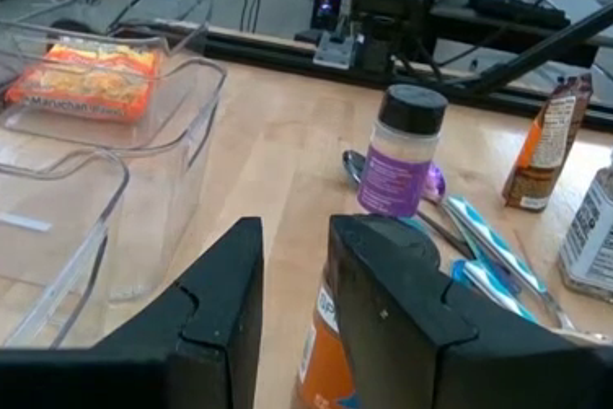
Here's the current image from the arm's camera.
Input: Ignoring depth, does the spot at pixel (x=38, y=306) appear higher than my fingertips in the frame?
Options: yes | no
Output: no
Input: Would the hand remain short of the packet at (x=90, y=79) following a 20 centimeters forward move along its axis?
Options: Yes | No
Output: Yes
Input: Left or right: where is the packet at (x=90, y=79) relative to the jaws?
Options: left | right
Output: left
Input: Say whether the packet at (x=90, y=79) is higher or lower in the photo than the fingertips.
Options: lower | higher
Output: higher
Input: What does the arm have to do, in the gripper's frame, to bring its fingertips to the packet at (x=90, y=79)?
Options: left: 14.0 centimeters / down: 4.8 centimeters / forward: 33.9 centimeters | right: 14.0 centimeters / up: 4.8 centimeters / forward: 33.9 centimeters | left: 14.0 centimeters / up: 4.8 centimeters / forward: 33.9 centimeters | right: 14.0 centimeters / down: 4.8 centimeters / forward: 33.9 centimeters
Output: left: 14.0 centimeters / down: 4.8 centimeters / forward: 33.9 centimeters
